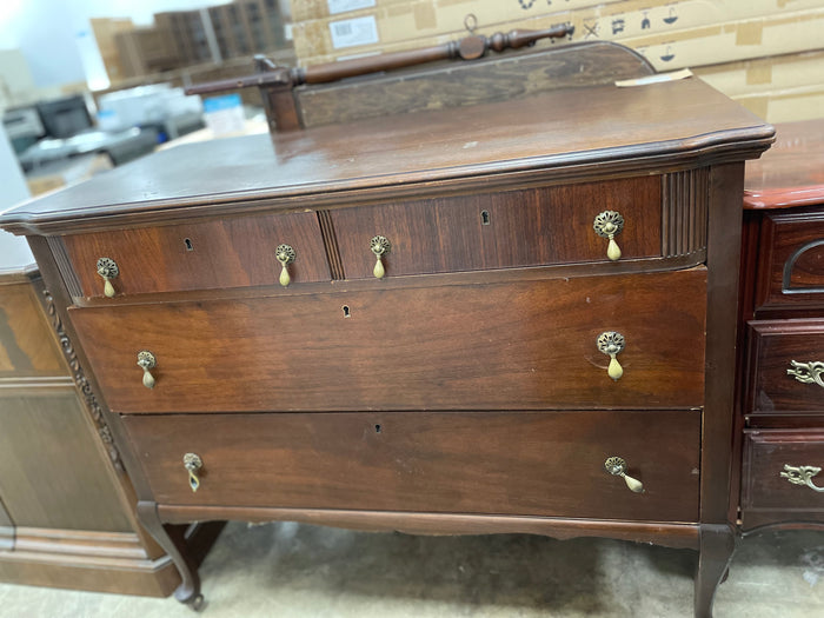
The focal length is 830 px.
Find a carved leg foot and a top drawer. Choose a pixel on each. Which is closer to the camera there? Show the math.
Carved leg foot: at (173, 552), depth ~ 160.9 cm
Top drawer: at (502, 228), depth ~ 117.6 cm
Compare the depths: 117.6 < 160.9
Closer to the camera: top drawer
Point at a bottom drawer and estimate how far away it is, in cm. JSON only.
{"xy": [430, 463], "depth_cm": 138.0}
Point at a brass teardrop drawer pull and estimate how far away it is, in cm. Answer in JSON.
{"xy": [610, 231], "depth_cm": 113.6}
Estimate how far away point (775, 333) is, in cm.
125.5
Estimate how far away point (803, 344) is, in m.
1.255
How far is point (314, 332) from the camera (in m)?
1.306
